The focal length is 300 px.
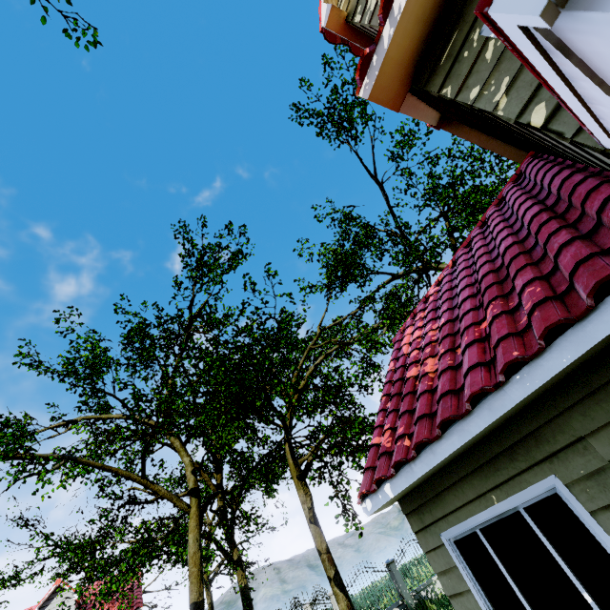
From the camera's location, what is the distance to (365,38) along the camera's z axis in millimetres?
4812

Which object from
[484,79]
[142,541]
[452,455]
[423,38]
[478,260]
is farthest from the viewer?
[142,541]

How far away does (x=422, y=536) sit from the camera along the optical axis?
4.52 m

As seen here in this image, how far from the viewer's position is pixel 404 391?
5.36 metres

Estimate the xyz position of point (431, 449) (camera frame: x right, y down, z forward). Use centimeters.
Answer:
(158, 181, 382)

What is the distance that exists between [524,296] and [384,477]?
10.1 feet

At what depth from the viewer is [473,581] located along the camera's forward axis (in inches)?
152

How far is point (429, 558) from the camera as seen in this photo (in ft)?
14.5

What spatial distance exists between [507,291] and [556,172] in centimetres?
185

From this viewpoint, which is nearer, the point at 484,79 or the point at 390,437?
the point at 484,79

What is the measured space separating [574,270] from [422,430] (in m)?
2.46

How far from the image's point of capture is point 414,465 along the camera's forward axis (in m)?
4.05

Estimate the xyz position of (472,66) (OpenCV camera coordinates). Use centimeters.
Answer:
(159, -227, 290)

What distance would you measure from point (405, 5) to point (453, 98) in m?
0.99

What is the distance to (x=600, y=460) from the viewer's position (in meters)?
2.80

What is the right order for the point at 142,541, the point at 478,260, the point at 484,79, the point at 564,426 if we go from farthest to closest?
the point at 142,541 → the point at 478,260 → the point at 564,426 → the point at 484,79

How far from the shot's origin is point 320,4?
15.1ft

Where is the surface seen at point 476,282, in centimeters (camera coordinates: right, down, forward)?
(290, -38, 517)

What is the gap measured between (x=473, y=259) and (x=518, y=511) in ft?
13.5

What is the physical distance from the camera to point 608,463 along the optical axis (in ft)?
9.07

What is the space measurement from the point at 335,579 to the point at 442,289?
12190 millimetres

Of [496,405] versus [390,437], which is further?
[390,437]

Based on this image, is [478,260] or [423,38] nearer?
[423,38]
